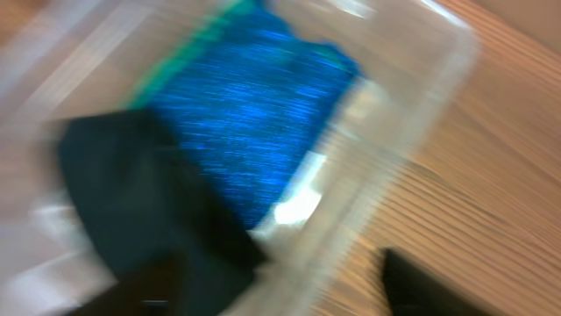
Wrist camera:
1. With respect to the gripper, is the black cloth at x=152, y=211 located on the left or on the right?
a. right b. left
b.
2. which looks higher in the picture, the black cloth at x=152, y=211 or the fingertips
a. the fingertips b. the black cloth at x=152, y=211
b.
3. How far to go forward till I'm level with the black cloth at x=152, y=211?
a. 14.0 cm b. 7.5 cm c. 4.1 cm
a.
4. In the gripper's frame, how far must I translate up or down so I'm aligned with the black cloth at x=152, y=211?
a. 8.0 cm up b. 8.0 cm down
b.
